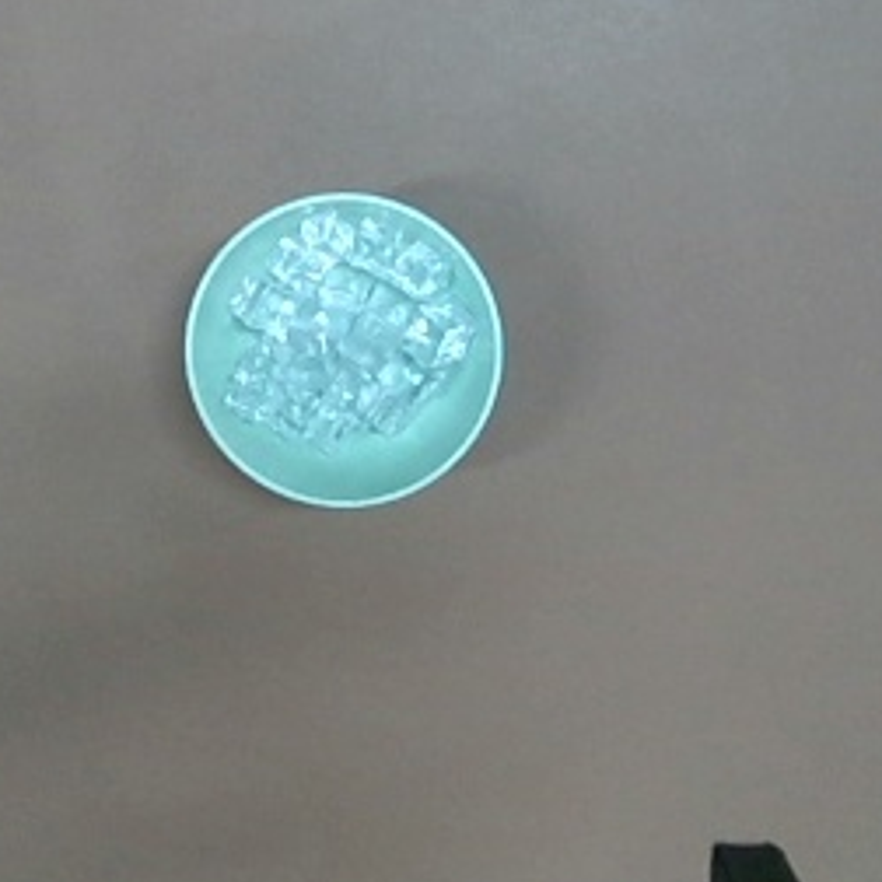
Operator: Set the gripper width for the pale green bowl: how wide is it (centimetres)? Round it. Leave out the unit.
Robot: 14
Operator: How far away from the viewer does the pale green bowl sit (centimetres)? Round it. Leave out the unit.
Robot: 60
